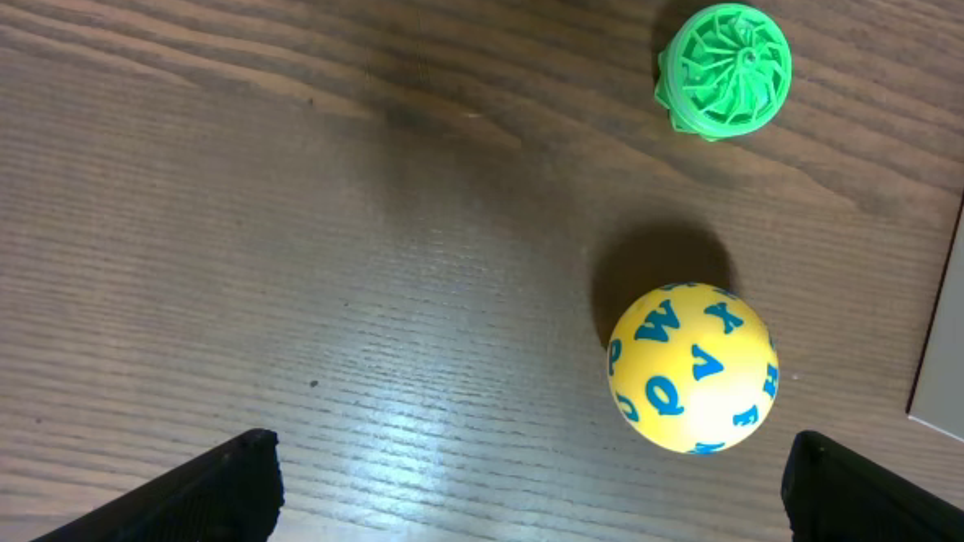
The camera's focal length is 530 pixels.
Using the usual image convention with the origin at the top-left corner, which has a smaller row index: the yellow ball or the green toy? The green toy.
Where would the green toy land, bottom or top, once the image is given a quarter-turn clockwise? Bottom.
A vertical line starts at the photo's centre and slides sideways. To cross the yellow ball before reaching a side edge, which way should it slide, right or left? Right.
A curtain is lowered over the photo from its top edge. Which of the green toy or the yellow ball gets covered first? The green toy.
